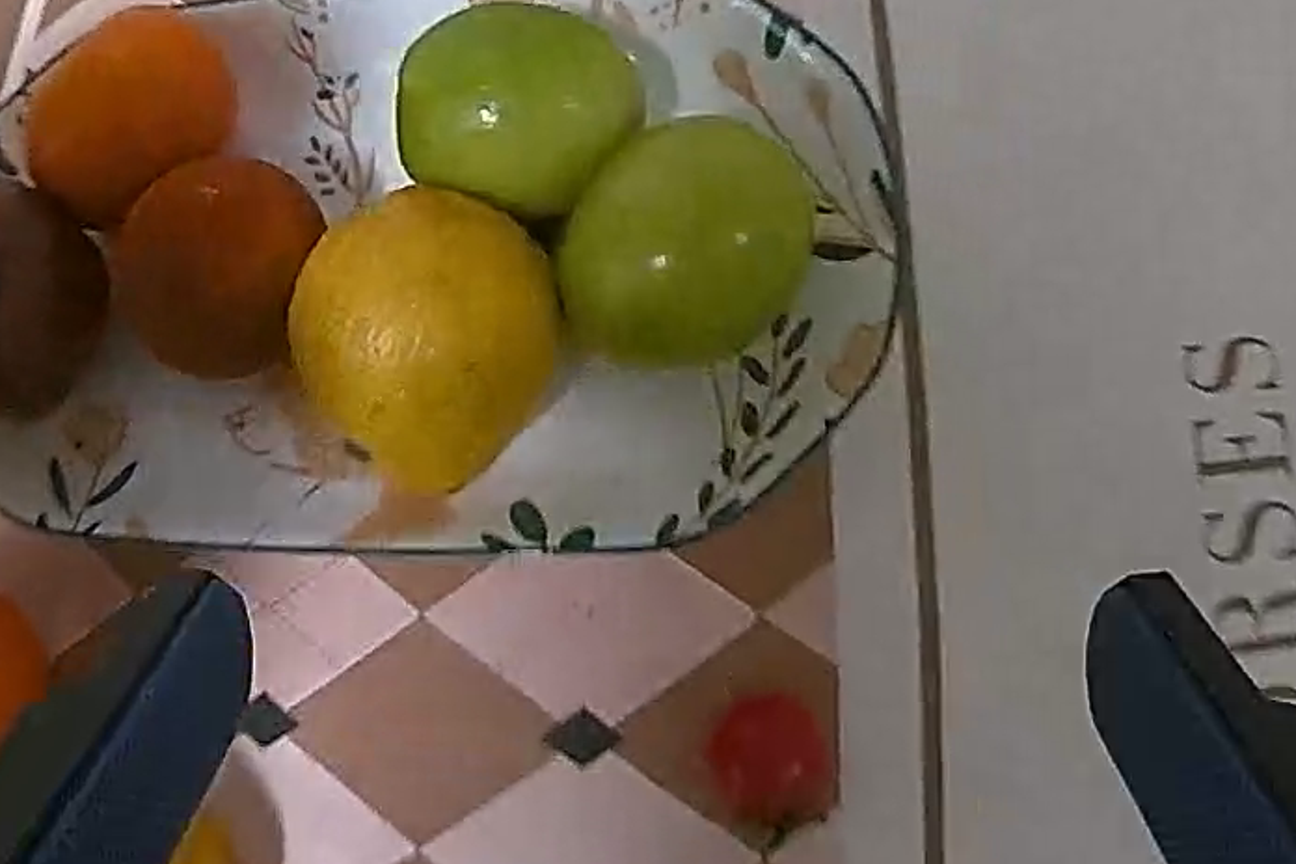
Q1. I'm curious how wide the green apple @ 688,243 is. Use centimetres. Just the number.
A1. 5.5

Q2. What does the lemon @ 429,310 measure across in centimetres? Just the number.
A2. 6.0

